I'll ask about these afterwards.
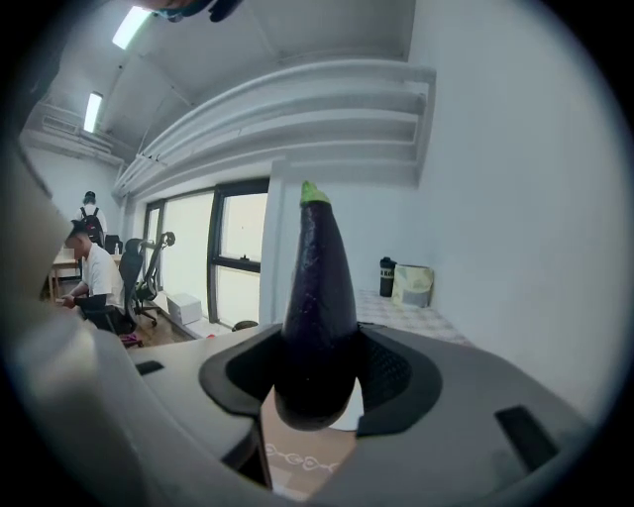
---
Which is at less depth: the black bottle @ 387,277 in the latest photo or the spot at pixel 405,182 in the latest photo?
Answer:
The black bottle @ 387,277 in the latest photo
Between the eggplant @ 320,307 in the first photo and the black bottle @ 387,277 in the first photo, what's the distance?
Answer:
Approx. 796 millimeters
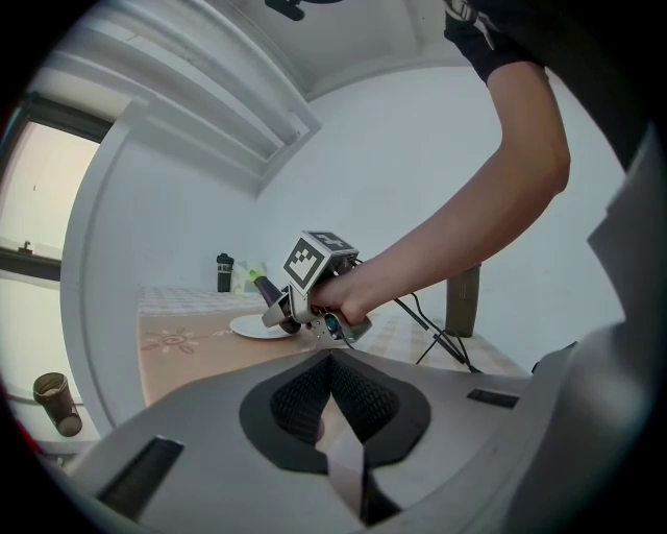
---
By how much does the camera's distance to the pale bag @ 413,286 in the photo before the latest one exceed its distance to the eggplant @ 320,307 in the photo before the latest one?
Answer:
Approx. 518 millimeters
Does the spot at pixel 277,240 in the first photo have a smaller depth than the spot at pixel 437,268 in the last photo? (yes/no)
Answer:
No
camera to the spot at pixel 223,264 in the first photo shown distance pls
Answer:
Approx. 1601 millimeters
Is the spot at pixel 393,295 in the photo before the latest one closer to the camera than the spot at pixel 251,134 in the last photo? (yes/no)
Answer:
Yes
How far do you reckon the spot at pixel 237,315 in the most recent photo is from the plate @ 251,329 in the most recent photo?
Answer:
Approx. 135 millimeters
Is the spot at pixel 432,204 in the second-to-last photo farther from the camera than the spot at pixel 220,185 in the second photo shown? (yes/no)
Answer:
No
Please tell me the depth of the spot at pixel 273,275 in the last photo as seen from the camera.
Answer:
Approx. 887 millimeters
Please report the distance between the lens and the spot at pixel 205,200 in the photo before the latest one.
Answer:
Approx. 1780 millimeters
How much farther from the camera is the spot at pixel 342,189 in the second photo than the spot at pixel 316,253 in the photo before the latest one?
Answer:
649 millimeters
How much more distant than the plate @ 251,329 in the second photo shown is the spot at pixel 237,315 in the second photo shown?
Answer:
Approx. 93 millimeters
